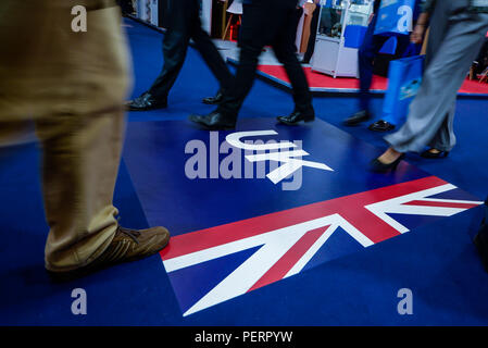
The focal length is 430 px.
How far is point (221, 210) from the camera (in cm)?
139.0
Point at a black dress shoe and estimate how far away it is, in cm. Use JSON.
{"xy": [214, 121], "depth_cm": 202.4}
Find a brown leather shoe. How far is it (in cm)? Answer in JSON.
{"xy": [121, 250], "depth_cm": 109.7}
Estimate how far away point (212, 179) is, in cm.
157.7
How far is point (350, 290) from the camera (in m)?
1.11
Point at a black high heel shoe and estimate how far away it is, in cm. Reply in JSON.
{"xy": [385, 166], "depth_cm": 173.7}
